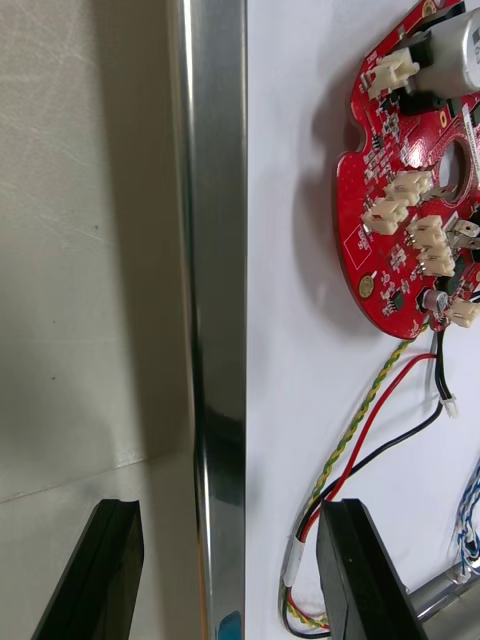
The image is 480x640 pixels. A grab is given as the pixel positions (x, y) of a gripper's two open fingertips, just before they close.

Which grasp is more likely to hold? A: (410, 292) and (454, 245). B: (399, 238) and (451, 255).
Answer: A

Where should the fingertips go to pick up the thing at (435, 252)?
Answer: [[401, 281], [451, 215]]

